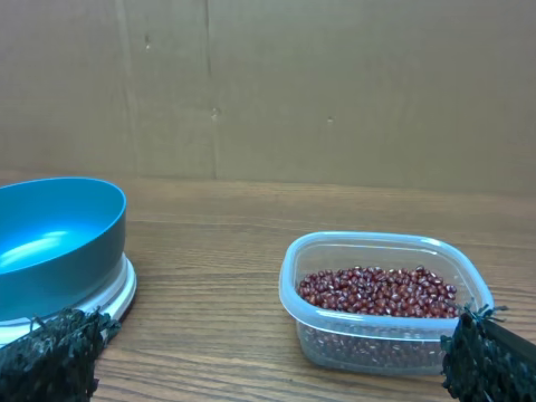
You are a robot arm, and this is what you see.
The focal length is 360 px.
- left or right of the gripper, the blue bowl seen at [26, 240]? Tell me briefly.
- Going by the photo, left.
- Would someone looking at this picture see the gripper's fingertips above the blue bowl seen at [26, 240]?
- No.
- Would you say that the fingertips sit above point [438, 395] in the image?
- Yes.
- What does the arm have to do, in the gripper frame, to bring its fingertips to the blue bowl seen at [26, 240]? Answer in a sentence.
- It's 26.4 cm to the left, 12.3 cm down and 24.7 cm forward in the gripper's frame.
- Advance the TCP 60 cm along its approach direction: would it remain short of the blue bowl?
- No
